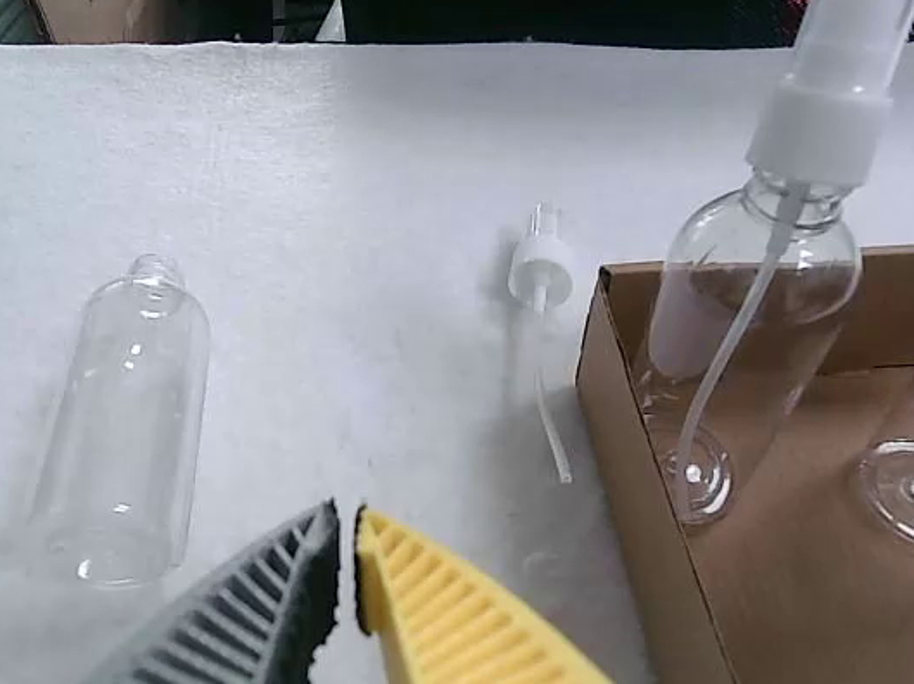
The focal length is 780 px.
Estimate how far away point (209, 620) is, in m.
0.098
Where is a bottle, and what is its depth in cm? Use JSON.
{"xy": [762, 266], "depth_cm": 16.8}
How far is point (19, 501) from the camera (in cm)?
23.9
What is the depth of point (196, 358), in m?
0.277
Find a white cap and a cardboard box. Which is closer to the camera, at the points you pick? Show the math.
White cap: pixel (823, 120), depth ≈ 14.5 cm
Cardboard box: pixel (797, 620), depth ≈ 20.9 cm
Comparison: 14.5 < 20.9
Closer: white cap
